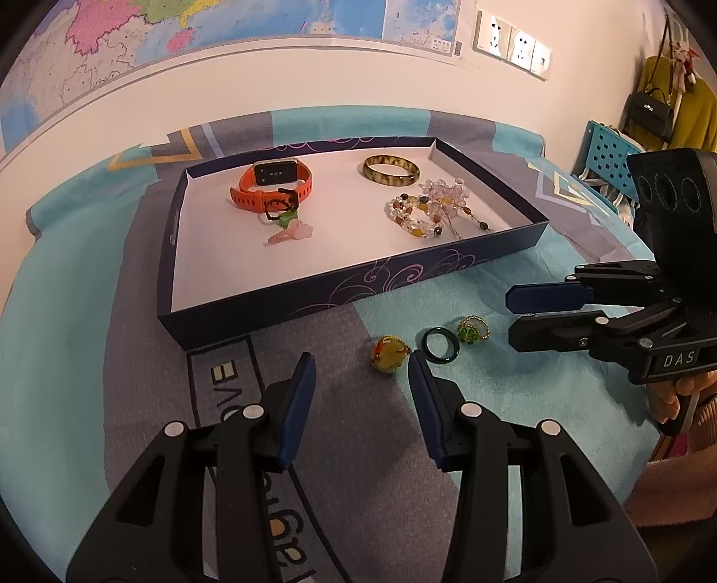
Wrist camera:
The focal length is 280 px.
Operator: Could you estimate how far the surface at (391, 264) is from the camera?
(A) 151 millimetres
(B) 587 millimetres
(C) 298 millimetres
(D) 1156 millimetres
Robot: (A)
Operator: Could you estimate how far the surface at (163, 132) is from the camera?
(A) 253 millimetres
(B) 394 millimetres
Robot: (A)
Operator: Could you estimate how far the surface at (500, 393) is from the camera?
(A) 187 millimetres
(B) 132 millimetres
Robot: (B)
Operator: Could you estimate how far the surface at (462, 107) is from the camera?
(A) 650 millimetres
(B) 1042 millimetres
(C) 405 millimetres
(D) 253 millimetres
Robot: (C)
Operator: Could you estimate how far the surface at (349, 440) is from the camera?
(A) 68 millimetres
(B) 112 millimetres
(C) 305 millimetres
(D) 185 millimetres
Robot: (B)
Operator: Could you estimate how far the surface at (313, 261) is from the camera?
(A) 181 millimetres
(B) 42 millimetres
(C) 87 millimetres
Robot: (A)
